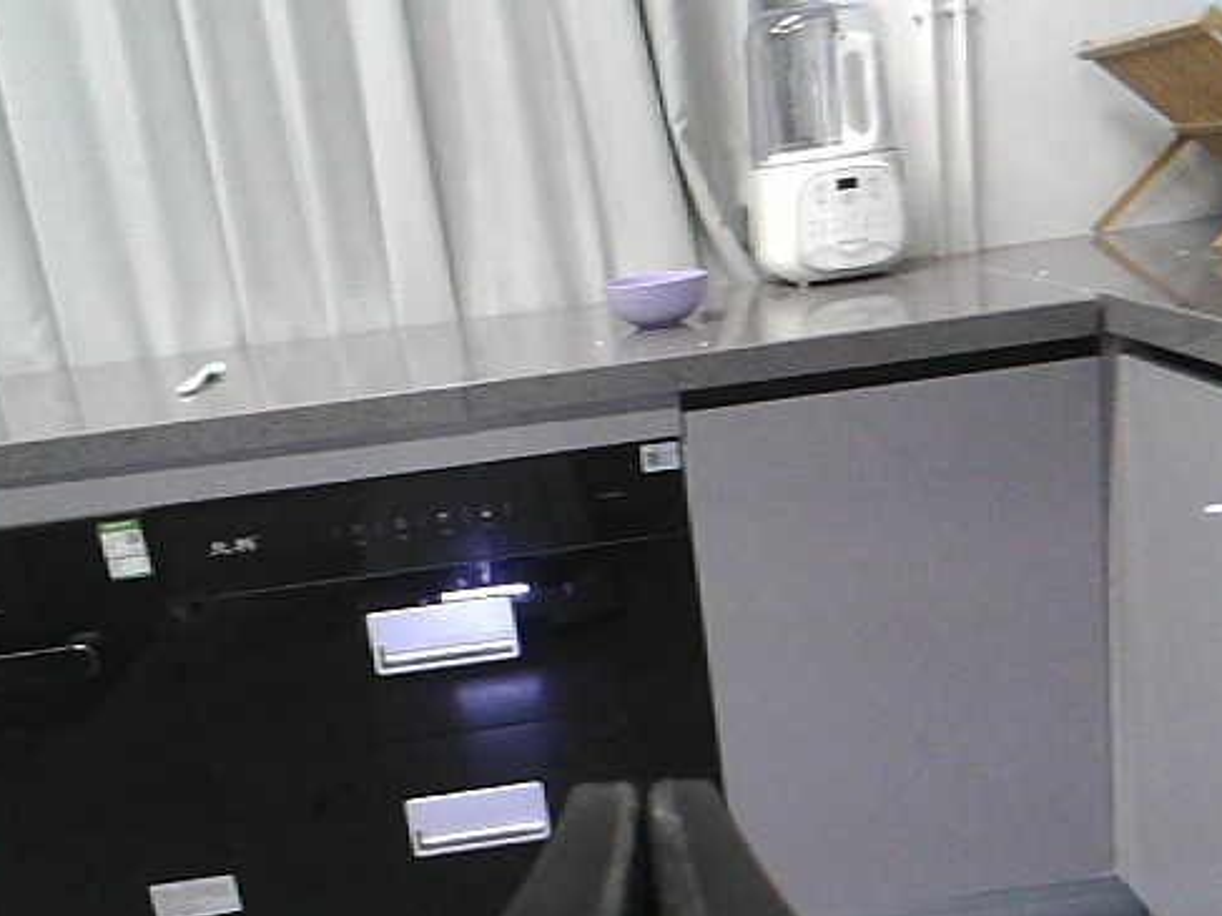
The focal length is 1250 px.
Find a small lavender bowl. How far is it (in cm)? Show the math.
Position in the image: (656, 299)
Endpoints: (612, 303), (704, 295)
Size in the image = √((704 − 612)² + (303 − 295)²) = 92 px
True size ≈ 11.4 cm
Depth = focal length × true size ÷ size in the image = 1250 × 11.4 ÷ 92 = 154.9 cm
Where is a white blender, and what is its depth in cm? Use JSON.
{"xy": [829, 181], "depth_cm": 169.9}
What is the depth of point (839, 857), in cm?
155.1
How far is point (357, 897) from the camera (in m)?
1.529
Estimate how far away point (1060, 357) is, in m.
1.365
